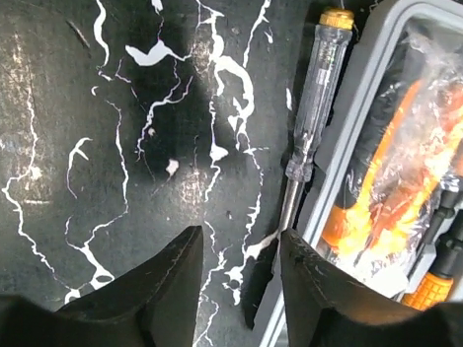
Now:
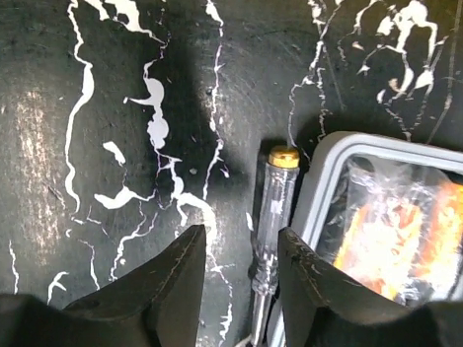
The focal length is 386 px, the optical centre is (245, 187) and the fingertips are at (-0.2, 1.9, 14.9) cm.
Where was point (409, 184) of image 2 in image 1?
out of view
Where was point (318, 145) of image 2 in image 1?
[370, 15]
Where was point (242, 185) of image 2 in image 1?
[285, 54]
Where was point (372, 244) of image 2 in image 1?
[421, 125]
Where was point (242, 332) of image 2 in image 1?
[268, 227]
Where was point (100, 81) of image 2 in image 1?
out of view
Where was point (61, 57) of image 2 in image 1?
out of view
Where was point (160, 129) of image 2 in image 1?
out of view
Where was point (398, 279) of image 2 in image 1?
[440, 168]
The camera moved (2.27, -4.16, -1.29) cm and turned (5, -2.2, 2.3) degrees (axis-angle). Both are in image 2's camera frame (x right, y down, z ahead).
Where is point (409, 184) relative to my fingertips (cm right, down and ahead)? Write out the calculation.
Match in image 1: out of view, so can't triangulate
Depth: about 17.4 cm
Right of the camera = (x - centre x) * depth / focal length = (409 - 245) * 17.4 / 386 = 7.4 cm
Down from the camera = (y - centre y) * depth / focal length = (184 - 187) * 17.4 / 386 = -0.1 cm
Offset = (right, down, depth) - fingertips = (7.4, -0.1, 17.4) - (-0.2, 1.9, 14.9) = (7.6, -2.0, 2.5) cm
Would closing now pinch that exact spot? no
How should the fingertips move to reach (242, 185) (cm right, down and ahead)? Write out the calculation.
Match in image 1: (285, 54)
Lens distortion: small
Without the rotation = (285, 54) rotated by (-5, 2.2, -2.3) degrees = (294, 88)
Parallax in y = 88 - 185 = -97 px
Pixels from centre = 88 - 187 = -99 px
Depth = (focal length * move down - pixels from centre * move ahead) / parallax = (386 * (-4.16) - (-99) * (-1.29)) / (-97) = (-1605.76 - 127.71) / (-97) = -1733.47 / (-97) = 17.9 cm
Right of the camera = (x - centre x) * depth / focal length = (242 - 245) * 17.9 / 386 = -0.1 cm
Down from the camera = (y - centre y) * depth / focal length = (185 - 187) * 17.9 / 386 = -0.1 cm
Offset = (right, down, depth) - fingertips = (-0.1, -0.1, 17.9) - (-0.2, 1.9, 14.9) = (0.1, -2.0, 3.0) cm
Would closing now pinch that exact spot? no
